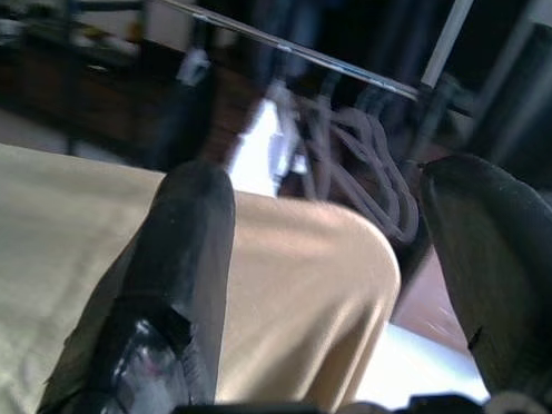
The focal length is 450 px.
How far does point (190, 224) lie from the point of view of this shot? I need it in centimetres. about 7.1 cm
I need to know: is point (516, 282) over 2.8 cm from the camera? yes
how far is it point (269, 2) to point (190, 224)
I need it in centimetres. about 87.5 cm
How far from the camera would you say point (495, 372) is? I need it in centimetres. about 6.9 cm
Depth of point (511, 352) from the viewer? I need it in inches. about 2.6 in
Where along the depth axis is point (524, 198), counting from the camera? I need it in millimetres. about 70 mm
